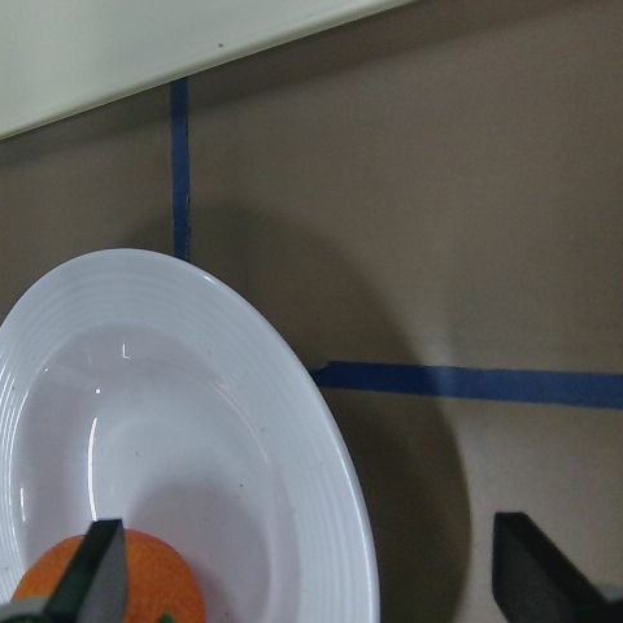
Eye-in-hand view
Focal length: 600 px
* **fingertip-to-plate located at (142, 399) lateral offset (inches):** left: 2.5
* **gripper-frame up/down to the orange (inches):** down: 2.0
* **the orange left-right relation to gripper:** left
